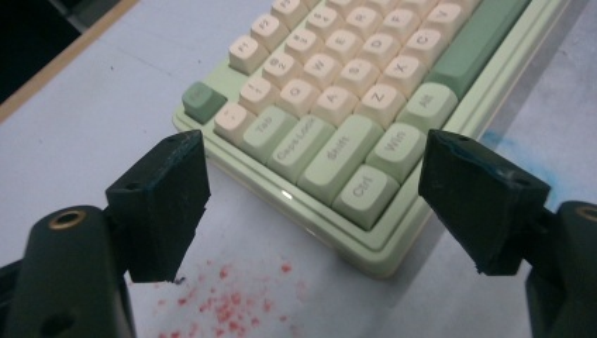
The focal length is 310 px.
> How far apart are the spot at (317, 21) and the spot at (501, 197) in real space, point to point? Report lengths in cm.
13.4
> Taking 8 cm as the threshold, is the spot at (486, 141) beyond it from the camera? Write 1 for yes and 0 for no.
1
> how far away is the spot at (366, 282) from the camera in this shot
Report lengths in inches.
5.0
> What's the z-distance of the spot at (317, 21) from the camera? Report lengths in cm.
16.6
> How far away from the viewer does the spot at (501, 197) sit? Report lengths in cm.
7.2
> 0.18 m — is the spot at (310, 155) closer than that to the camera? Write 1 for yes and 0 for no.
1
